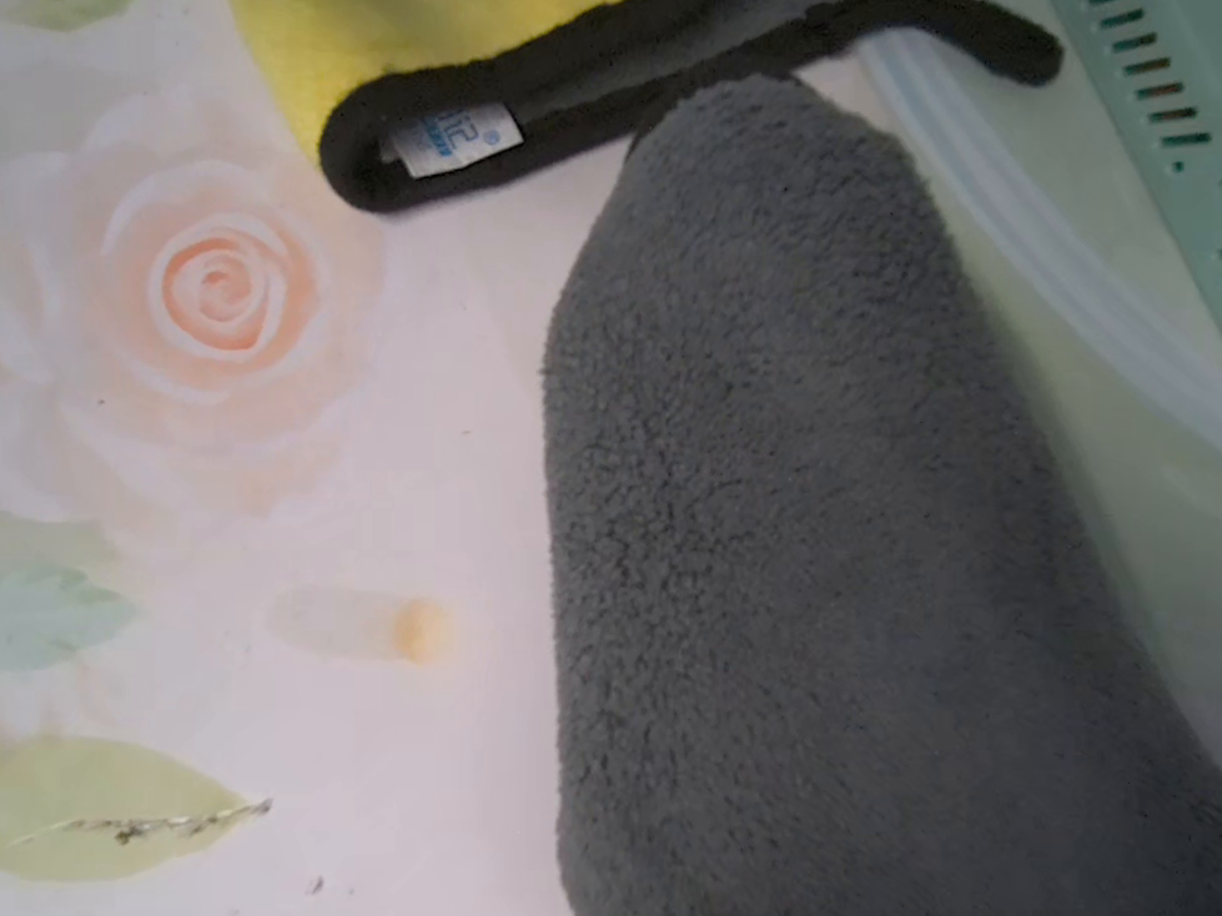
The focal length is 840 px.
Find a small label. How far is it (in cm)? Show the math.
Pixel: (454, 137)
Opposite edges: (401, 159), (510, 116)
Apparent size = √((510 - 401)² + (159 - 116)²) = 117 px
Real size ≈ 2.6 cm
Distance = focal length · real size / apparent size = 840 · 2.6 / 117 = 18.7 cm
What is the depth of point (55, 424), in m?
0.17
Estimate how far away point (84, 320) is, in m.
0.18
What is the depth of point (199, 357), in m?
0.18
